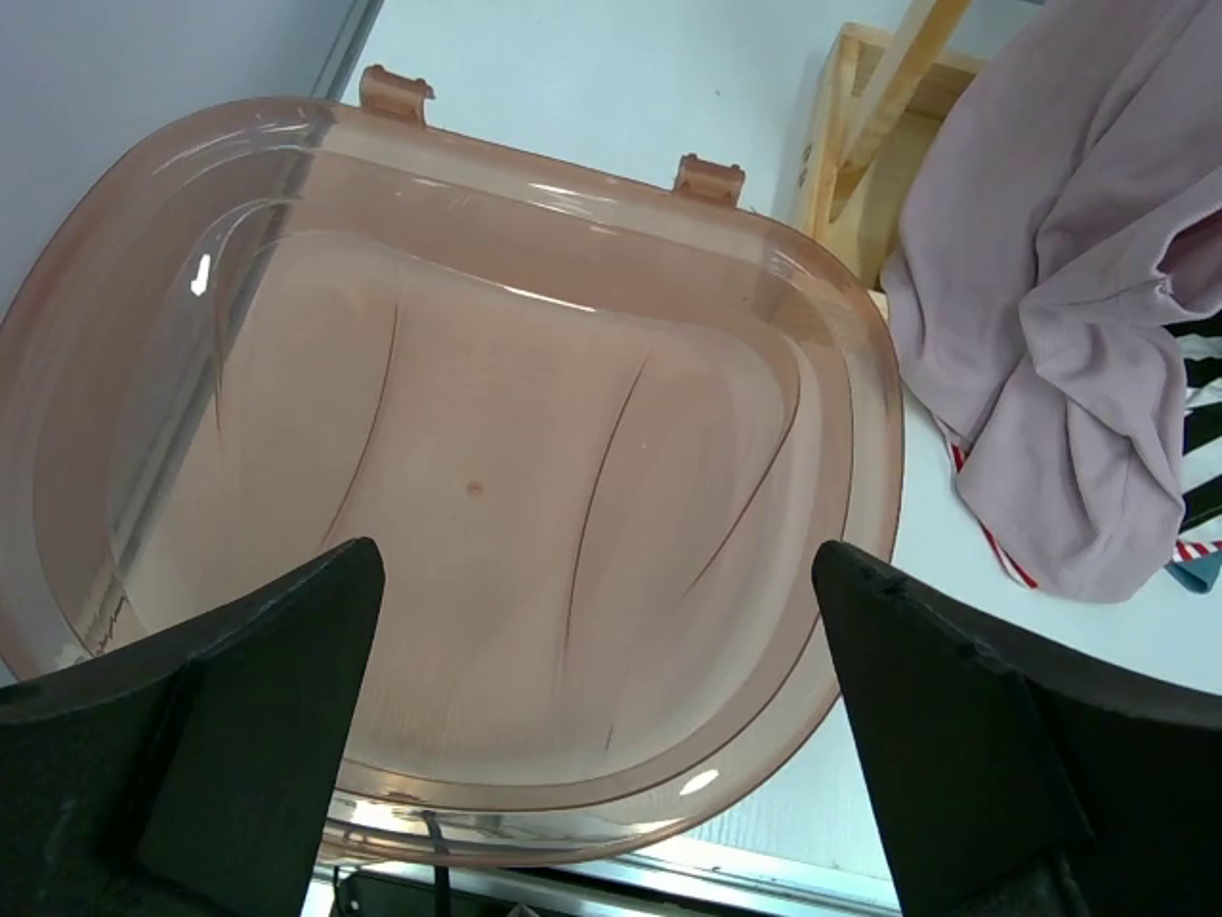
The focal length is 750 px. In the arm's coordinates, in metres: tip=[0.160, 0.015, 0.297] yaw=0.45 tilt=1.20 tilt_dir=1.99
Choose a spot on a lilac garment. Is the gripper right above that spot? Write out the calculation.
Lilac garment: pixel (1062, 230)
Spot straight below the gripper: (557, 665)
Offset right in the image ~ 0.276 m
Offset up in the image ~ 0.239 m
Image right, in the arm's axes = (cos(yaw), sin(yaw)) = (cos(0.45), sin(0.45)) = (0.900, 0.435)
Image up, in the arm's axes = (-sin(yaw), cos(yaw)) = (-0.435, 0.900)
Move = offset right * image right + offset up * image up = 0.276 * (0.900, 0.435) + 0.239 * (-0.435, 0.900) = (0.144, 0.335) m
New position = tip + move = (0.160, 0.015) + (0.144, 0.335) = (0.304, 0.350) m
Distance to move = sqrt(0.144**2 + 0.335**2) = 0.365 m
Lined up (within 0.02 m)? 0.365 >= 0.02, so no
